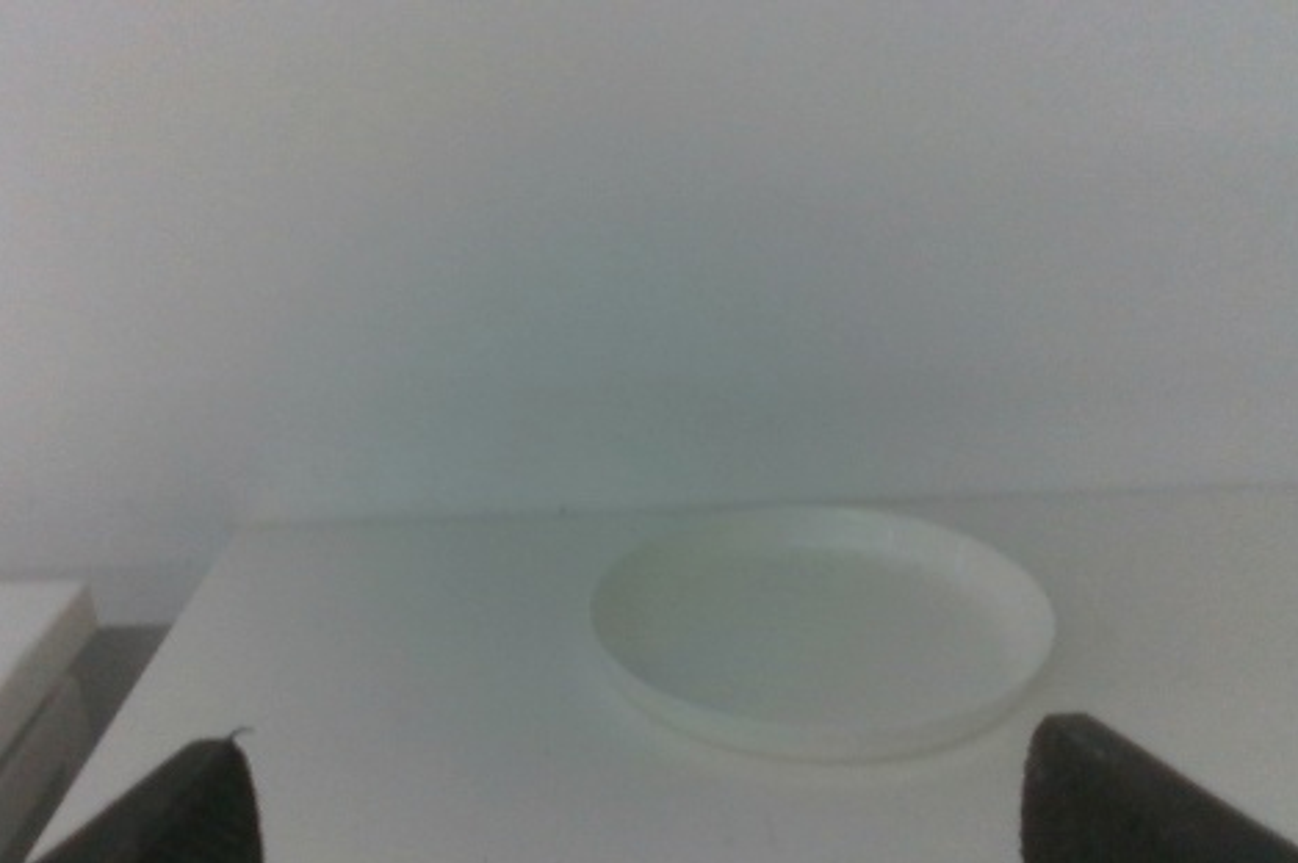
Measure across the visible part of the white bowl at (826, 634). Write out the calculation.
Physical span ≈ 18.9 cm
Edges: (599, 634), (1053, 634)
Span in pixels = 1053 − 599 = 454 px
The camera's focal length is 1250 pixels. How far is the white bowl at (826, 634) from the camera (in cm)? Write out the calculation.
Depth = focal length × physical span / span in pixels = 1250 × 18.9 / 454 = 52.0 cm
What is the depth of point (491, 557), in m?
0.638
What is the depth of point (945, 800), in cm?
44.3
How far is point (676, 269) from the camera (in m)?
0.609
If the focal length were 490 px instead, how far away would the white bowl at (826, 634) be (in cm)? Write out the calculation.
Depth = focal length × physical span / span in pixels = 490 × 18.9 / 454 = 20.4 cm
